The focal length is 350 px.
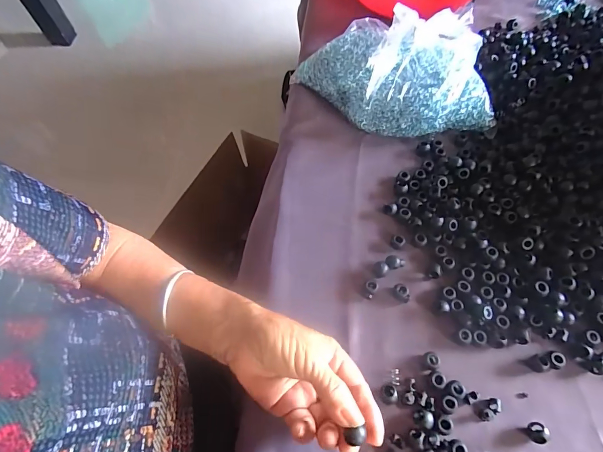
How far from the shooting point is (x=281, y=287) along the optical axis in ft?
1.137

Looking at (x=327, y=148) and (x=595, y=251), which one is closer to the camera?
(x=595, y=251)

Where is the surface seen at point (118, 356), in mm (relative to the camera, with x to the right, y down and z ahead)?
(-133, 95, 259)

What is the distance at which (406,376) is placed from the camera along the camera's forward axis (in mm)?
302

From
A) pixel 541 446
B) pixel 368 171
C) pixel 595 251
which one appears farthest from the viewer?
pixel 368 171

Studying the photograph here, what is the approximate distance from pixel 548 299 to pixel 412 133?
0.226m

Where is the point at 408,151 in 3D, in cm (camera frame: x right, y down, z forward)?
(13.1, -9.1, 42.1)

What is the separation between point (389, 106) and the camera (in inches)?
15.82

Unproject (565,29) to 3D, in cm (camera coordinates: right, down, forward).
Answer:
(36.5, -27.1, 46.9)

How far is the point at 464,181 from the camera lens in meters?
0.380

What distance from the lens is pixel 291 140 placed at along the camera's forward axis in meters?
0.447

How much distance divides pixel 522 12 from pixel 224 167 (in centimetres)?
61.0

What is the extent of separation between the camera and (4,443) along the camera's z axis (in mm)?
179

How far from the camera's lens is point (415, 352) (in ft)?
1.021

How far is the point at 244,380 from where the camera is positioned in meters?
0.273

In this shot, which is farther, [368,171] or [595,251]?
[368,171]

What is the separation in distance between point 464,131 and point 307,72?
215mm

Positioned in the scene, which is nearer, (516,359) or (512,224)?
(516,359)

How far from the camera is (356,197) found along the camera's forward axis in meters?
0.400

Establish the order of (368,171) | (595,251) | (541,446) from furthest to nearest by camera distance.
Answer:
(368,171) > (595,251) > (541,446)

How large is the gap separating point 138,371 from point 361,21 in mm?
454

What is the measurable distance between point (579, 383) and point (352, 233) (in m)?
0.243

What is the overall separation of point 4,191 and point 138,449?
0.660ft
